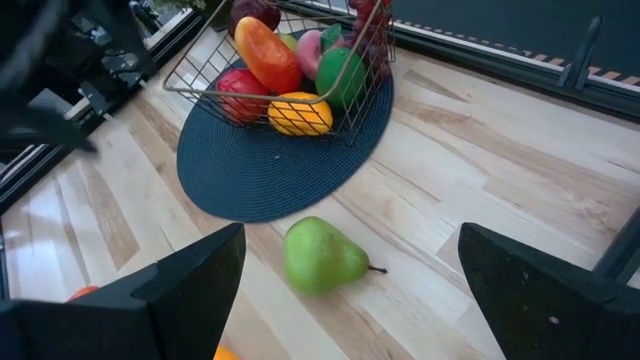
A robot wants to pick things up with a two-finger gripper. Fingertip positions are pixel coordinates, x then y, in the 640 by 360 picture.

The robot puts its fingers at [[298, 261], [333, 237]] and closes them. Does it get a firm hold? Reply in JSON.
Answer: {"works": false, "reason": "too_narrow"}

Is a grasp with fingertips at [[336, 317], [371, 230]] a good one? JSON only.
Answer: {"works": false, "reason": "slips"}

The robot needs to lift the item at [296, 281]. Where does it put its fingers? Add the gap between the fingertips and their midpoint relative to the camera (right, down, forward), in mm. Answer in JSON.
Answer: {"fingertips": [[289, 295], [346, 224]], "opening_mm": 90, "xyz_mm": [-5, 75, 327]}

